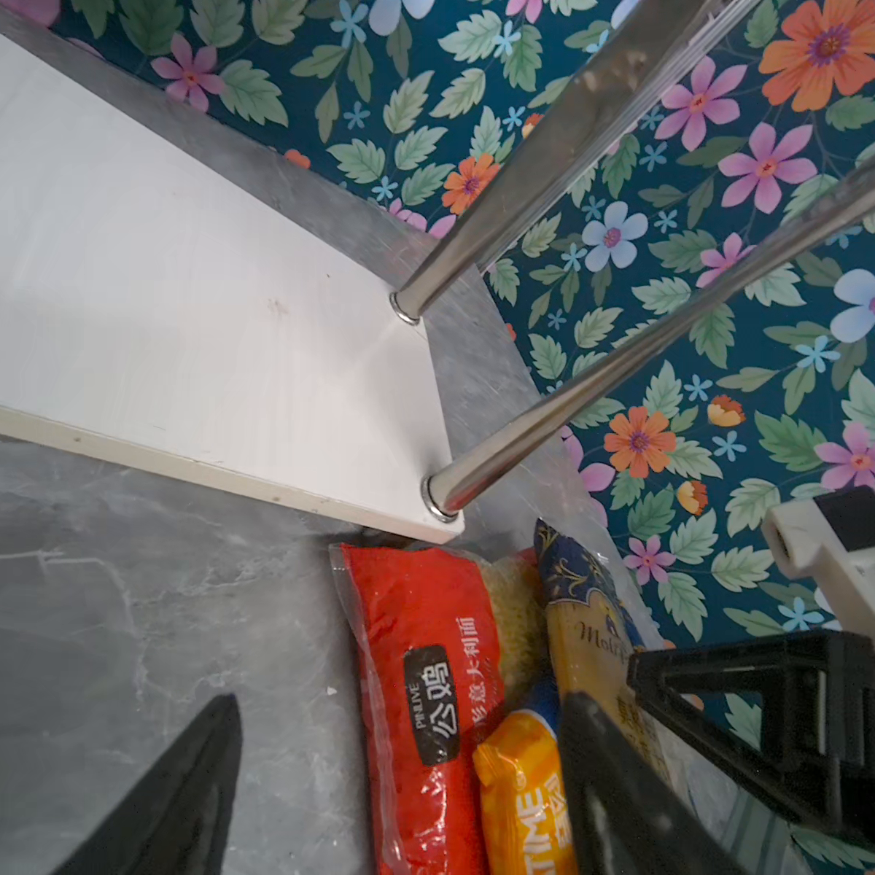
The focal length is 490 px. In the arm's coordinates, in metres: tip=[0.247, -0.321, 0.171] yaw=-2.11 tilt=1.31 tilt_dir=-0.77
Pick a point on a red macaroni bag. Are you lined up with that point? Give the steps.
Red macaroni bag: at (416, 603)
Spot straight below the gripper: (119, 832)
Error right in the image: about 0.103 m
Error up in the image: about 0.097 m
Image right, in the arm's axes = (cos(yaw), sin(yaw)) = (cos(-2.11), sin(-2.11)) = (-0.513, -0.858)
Image up, in the arm's axes = (-sin(yaw), cos(yaw)) = (0.858, -0.513)
Move = error right * image right + error up * image up = 0.103 * (-0.513, -0.858) + 0.097 * (0.858, -0.513) = (0.030, -0.138) m
New position = tip + move = (0.247, -0.321) + (0.030, -0.138) = (0.277, -0.459) m
Distance to move = sqrt(0.030^2 + (-0.138)^2) = 0.141 m
Lined up (within 0.02 m)? 0.141 >= 0.02, so no
